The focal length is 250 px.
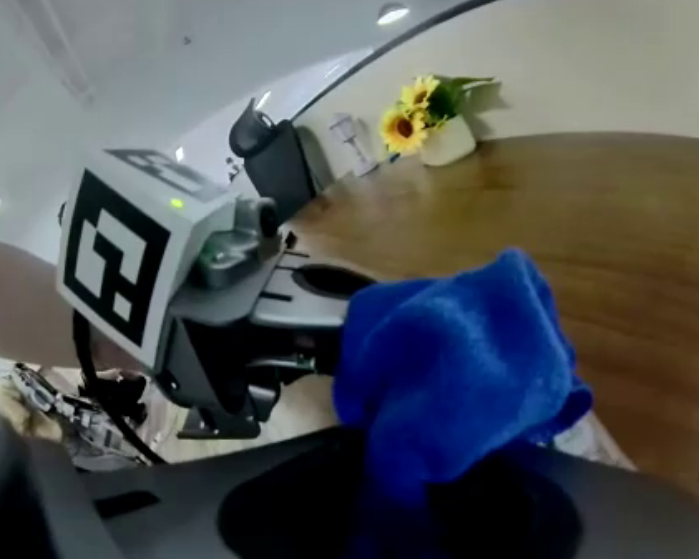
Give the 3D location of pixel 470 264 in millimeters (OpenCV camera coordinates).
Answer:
(115, -16, 221)

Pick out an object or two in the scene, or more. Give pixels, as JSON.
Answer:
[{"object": "cloth", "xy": [454, 355]}]

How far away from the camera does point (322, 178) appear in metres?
1.073

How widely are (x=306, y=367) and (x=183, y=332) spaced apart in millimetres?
57

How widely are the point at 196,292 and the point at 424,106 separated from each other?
0.436 meters

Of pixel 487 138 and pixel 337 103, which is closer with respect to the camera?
pixel 487 138

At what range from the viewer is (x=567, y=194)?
0.210 m

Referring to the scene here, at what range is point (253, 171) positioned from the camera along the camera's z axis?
46.85 inches

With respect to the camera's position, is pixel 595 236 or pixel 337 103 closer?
pixel 595 236

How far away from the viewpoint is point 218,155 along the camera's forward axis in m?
4.183

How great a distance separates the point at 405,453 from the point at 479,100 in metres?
0.590

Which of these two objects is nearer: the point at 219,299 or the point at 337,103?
the point at 219,299

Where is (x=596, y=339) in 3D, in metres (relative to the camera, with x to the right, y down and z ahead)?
(0.153, 0.036, 0.106)

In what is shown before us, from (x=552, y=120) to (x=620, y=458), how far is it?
1.707ft

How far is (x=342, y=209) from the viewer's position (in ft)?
1.893

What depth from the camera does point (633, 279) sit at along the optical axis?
11.0 centimetres

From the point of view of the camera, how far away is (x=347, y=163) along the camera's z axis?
882 millimetres

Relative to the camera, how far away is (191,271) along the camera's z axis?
10.4 cm
